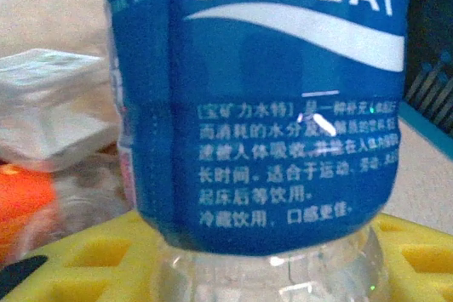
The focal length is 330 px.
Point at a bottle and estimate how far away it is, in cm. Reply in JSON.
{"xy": [266, 69], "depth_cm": 5.5}
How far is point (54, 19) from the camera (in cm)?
30.2
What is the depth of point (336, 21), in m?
0.056
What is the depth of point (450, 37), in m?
0.580
